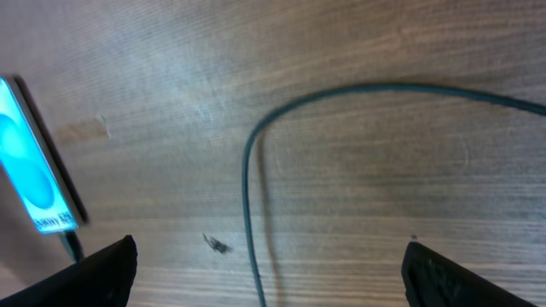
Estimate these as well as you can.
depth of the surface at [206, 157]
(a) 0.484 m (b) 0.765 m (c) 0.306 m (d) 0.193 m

d

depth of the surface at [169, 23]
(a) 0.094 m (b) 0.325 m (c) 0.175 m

c

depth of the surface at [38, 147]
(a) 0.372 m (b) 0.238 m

b

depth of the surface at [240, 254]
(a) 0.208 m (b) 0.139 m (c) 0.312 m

a

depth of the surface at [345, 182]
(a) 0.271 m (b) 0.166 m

b

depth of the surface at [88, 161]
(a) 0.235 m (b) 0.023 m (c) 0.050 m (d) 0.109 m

a

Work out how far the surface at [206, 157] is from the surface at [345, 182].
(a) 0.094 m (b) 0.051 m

a

